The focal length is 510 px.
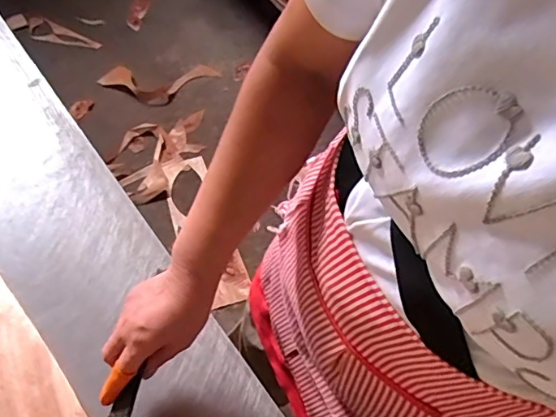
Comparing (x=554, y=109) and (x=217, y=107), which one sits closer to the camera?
(x=554, y=109)

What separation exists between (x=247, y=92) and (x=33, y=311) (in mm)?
337

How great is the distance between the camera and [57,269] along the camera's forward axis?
57.7cm

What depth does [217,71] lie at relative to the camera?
1.944 meters

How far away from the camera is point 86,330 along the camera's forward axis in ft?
1.752

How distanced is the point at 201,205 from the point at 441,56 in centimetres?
26.1

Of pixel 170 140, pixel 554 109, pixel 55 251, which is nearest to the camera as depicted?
pixel 554 109

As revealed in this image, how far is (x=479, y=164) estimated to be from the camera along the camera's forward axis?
22.8cm

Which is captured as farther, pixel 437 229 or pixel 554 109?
pixel 437 229

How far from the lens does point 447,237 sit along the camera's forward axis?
0.249 metres

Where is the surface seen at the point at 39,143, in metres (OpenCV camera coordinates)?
(-0.331, -0.091, 0.688)

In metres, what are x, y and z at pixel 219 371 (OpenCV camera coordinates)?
(-0.062, 0.171, 0.535)

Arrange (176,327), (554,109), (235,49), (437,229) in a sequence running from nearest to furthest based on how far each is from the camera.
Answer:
(554,109)
(437,229)
(176,327)
(235,49)

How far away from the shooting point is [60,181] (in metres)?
0.655

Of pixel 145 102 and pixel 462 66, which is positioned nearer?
pixel 462 66

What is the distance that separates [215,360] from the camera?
54.2 cm

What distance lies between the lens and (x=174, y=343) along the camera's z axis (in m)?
0.456

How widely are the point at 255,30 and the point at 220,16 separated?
15.0 cm

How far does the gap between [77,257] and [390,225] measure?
399 millimetres

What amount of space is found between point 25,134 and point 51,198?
12.9 centimetres

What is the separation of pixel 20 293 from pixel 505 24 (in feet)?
1.729

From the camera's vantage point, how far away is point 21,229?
0.598 metres

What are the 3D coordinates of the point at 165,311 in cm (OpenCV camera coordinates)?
(-9.9, 9.0, 44.3)
